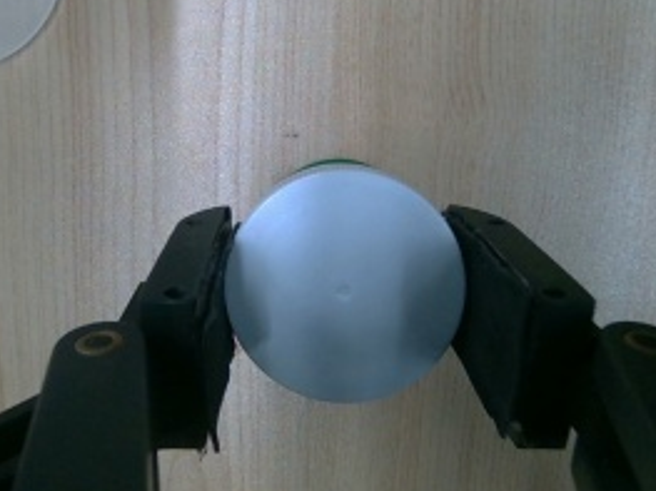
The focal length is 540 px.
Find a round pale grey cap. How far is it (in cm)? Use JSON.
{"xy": [342, 332], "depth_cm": 8.6}
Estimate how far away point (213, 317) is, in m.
0.080
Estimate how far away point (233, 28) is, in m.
0.137
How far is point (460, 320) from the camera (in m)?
0.087
